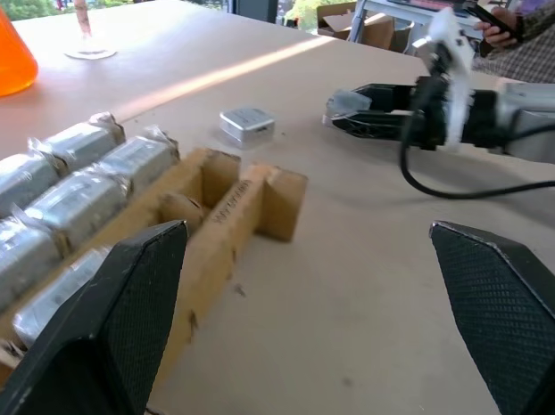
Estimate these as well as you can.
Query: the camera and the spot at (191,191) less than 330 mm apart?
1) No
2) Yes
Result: 2
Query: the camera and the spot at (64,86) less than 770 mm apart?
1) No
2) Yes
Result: 2
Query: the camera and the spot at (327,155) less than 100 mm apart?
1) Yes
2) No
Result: 2
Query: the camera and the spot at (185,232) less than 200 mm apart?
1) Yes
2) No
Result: 1
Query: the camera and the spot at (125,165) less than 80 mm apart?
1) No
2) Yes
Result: 1
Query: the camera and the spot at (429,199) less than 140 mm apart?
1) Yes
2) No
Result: 2
